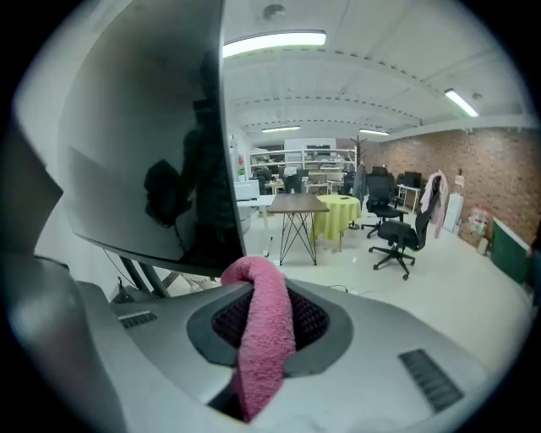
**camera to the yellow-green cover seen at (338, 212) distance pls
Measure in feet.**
4.7 feet

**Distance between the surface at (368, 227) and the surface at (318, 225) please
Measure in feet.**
4.2 feet

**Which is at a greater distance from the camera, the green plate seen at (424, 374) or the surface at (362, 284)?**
can't see any green plate

